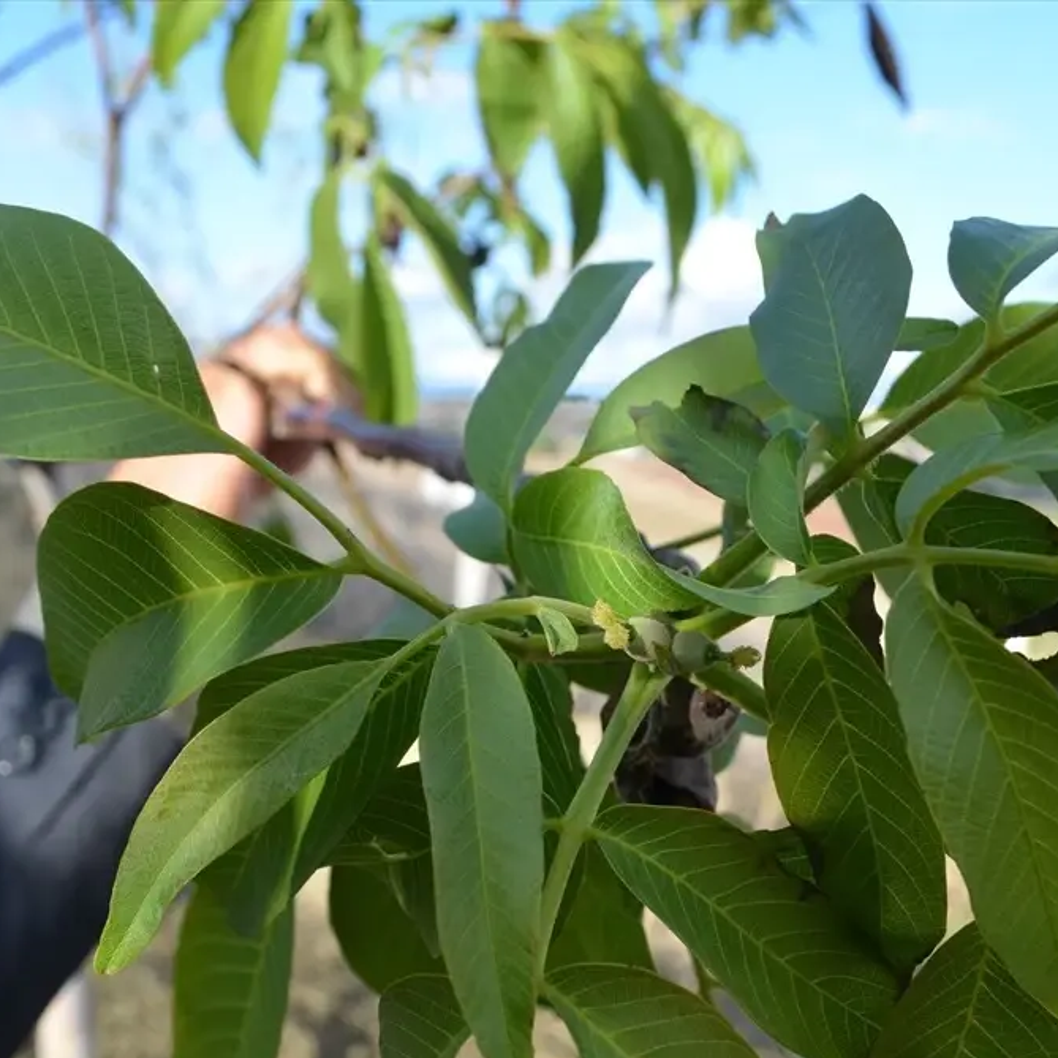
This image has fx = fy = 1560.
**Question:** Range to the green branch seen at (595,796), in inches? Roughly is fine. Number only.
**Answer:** 14

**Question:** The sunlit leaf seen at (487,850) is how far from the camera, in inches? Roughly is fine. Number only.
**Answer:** 12

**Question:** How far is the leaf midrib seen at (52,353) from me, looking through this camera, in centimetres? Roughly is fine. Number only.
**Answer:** 37

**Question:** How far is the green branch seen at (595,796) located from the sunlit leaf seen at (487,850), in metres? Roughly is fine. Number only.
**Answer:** 0.06

